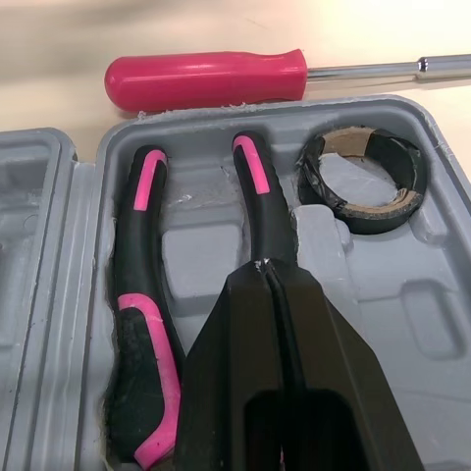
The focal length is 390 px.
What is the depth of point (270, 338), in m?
0.07
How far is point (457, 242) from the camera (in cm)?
12.2
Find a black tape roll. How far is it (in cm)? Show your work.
Position in the image: (401, 159)
Edge pixels: (300, 171), (425, 189)
Apparent span = √((425 - 300)² + (189 - 171)²) = 126 px
Real span ≈ 4.1 cm
Depth = focal length · real span / apparent span = 390 · 4.1 / 126 = 12.7 cm
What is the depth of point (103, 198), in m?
0.13
